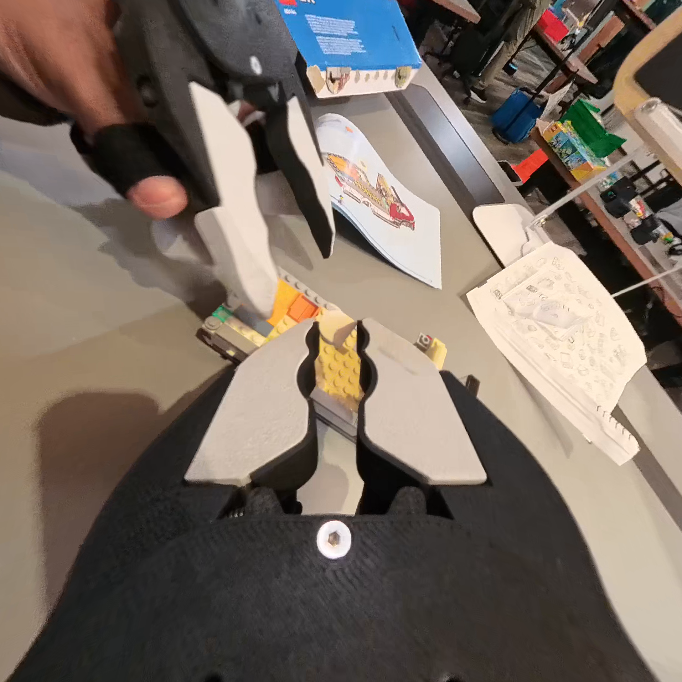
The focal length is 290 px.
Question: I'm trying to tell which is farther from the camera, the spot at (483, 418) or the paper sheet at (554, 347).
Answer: The paper sheet at (554, 347) is further.

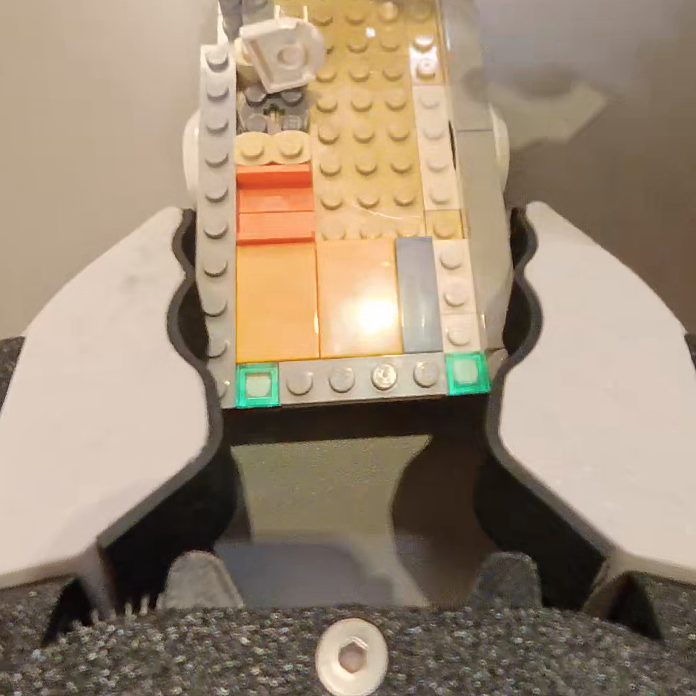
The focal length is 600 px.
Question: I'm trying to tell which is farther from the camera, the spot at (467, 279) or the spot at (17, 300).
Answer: The spot at (17, 300) is further.

